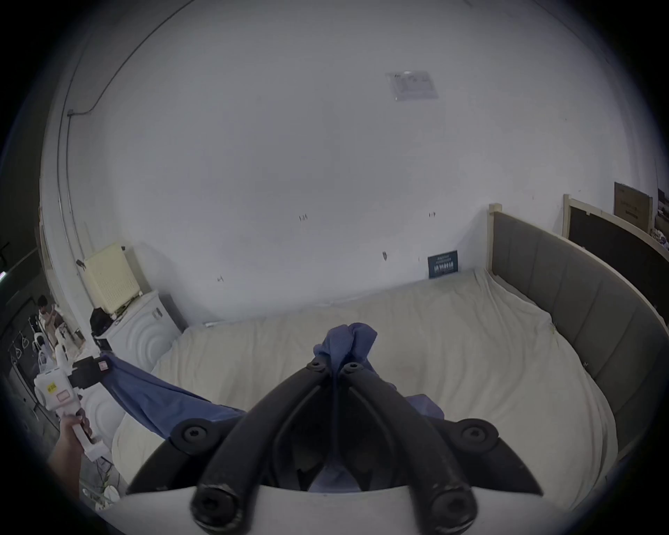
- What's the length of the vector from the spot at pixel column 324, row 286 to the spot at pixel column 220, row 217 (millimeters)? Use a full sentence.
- The 3D distance between the spot at pixel column 324, row 286 and the spot at pixel column 220, row 217 comes to 689 millimeters.
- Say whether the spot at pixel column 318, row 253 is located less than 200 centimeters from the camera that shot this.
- yes
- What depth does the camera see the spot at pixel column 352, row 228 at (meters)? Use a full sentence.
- The spot at pixel column 352, row 228 has a depth from the camera of 0.926 meters.
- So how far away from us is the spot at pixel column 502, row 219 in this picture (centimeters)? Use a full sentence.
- Looking through the camera, the spot at pixel column 502, row 219 is about 67.5 centimeters away.
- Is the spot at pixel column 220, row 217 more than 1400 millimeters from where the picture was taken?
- no
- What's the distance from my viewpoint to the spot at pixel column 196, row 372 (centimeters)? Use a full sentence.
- The distance between the lens and the spot at pixel column 196, row 372 is 72.1 centimeters.
